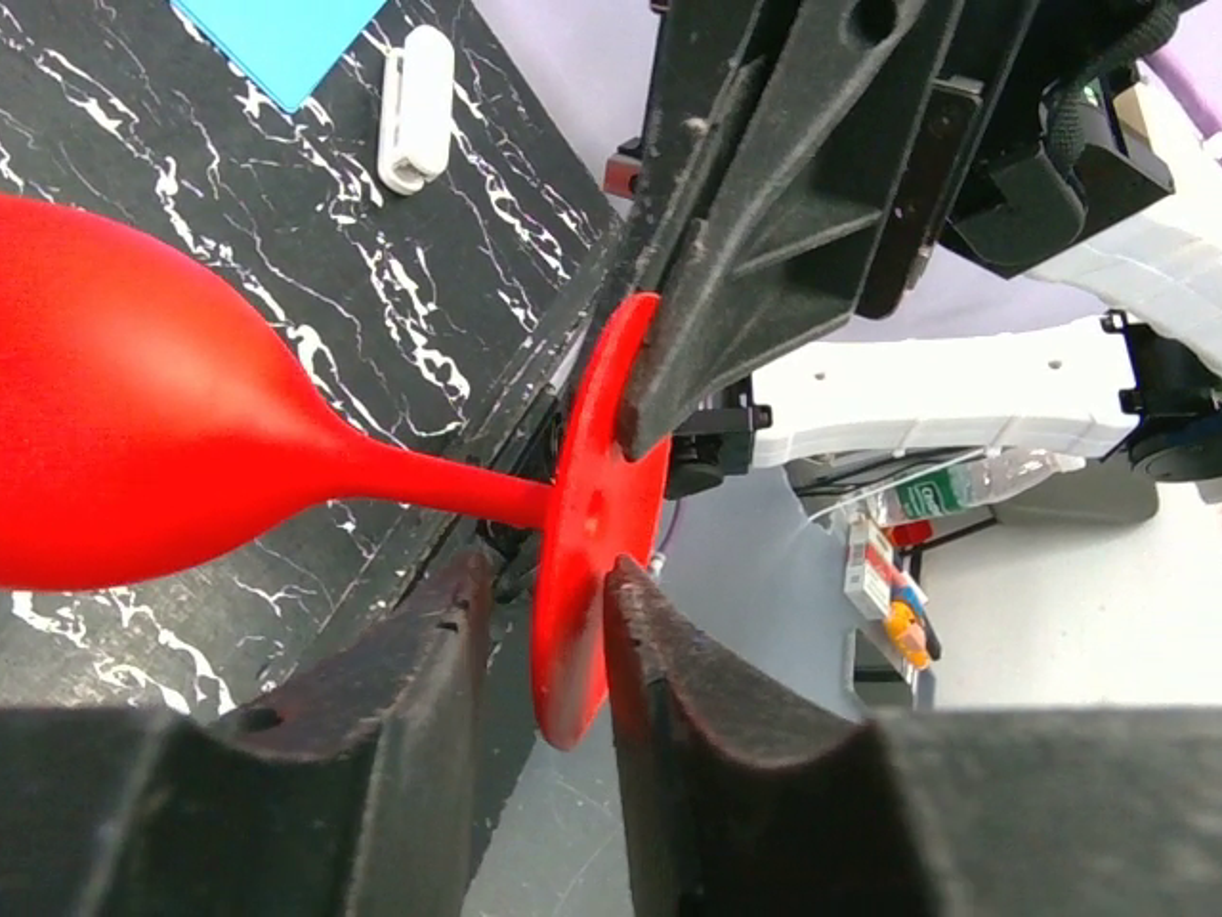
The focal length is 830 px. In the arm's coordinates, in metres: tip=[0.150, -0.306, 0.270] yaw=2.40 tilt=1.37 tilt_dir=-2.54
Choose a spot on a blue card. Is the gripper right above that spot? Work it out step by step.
Blue card: at (287, 39)
Spot straight below the gripper: (51, 690)
Error right in the image ≈ 0.041 m
Error up in the image ≈ 0.368 m
Image right, in the arm's axes = (cos(yaw), sin(yaw)) = (cos(2.40), sin(2.40)) = (-0.737, 0.675)
Image up, in the arm's axes = (-sin(yaw), cos(yaw)) = (-0.675, -0.737)
Move = error right · image right + error up · image up = 0.041 · (-0.737, 0.675) + 0.368 · (-0.675, -0.737) = (-0.279, -0.244) m
Target = tip + move = (0.150, -0.306) + (-0.279, -0.244) = (-0.129, -0.550) m
Distance to move = √((-0.279)² + (-0.244)²) = 0.371 m
Lined up (within 0.02 m)? 0.371 ≥ 0.02, so no
